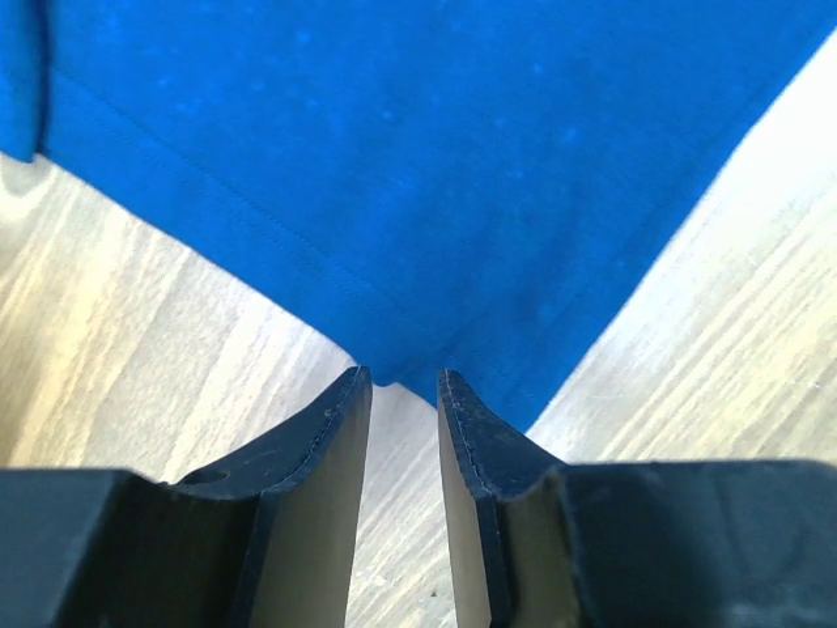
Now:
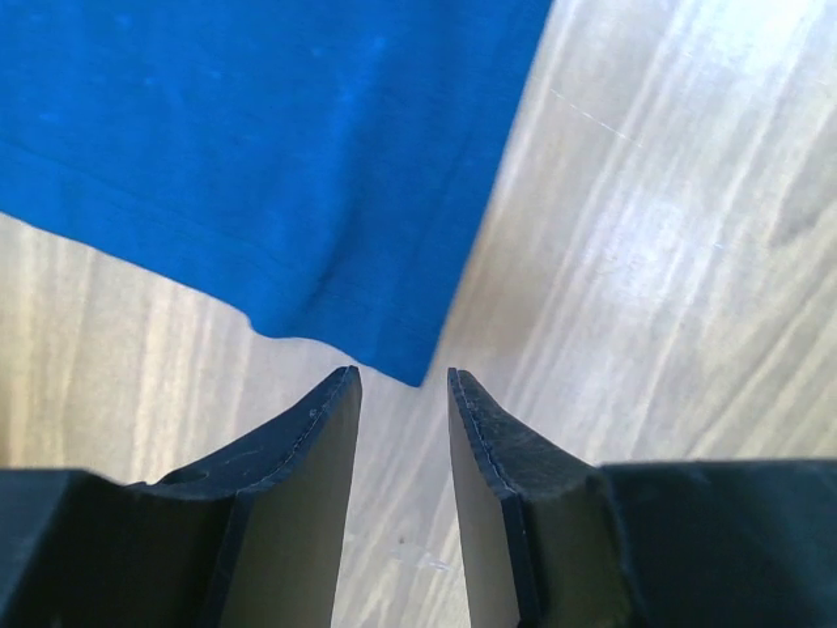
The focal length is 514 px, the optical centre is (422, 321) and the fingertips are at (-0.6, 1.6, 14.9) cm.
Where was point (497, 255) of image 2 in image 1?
[610, 354]
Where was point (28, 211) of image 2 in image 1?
[128, 196]
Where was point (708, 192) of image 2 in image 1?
[821, 339]
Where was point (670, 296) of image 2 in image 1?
[759, 420]
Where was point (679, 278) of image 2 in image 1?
[773, 406]
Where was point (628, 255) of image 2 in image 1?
[734, 377]
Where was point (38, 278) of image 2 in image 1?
[116, 265]
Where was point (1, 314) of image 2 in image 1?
[59, 292]
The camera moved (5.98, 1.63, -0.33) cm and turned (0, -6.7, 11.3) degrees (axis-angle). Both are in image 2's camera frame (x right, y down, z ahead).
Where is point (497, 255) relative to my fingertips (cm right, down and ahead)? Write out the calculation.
In image 1: (610, 354)
Lens distortion: small
Corrected for the turn = (610, 354) rotated by (0, 6.7, -11.3) degrees = (684, 310)
Disparity in x = 684 − 497 = 187 px
Pixels from centre = 684 − 422 = 262 px
Depth = (focal length × move right − pixels from centre × move ahead) ÷ disparity = (514 × 5.98 − 262 × (-0.33)) ÷ 187 = (3073.72 − (-86.46)) ÷ 187 = 3160.18 ÷ 187 = 16.9 cm
Right of the camera = (x − centre x) × depth ÷ focal length = (497 − 422) × 16.9 ÷ 514 = 2.5 cm
Down from the camera = (y − centre y) × depth ÷ focal length = (255 − 321) × 16.9 ÷ 514 = -2.2 cm
Offset = (right, down, depth) − fingertips = (2.5, -2.2, 16.9) − (-0.6, 1.6, 14.9) = (3.1, -3.8, 2.0) cm
Between the fingers? no
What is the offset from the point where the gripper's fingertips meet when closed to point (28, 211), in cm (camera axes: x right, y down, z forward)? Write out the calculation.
In image 1: (128, 196)
Lens distortion: small
Corrected for the turn = (128, 196) rotated by (0, 6.7, -11.3) degrees = (186, 254)
Disparity in x = 186 − 28 = 158 px
Pixels from centre = 186 − 422 = -236 px
Depth = (focal length × move right − pixels from centre × move ahead) ÷ disparity = (514 × 5.98 − (-236) × (-0.33)) ÷ 158 = (3073.72 − 77.88) ÷ 158 = 2995.84 ÷ 158 = 19.0 cm
Right of the camera ≈ -14.8 cm
Down from the camera ≈ -4.1 cm
Offset = (right, down, depth) − fingertips = (-14.8, -4.1, 19.0) − (-0.6, 1.6, 14.9) = (-14.2, -5.7, 4.1) cm
Between the fingers? no
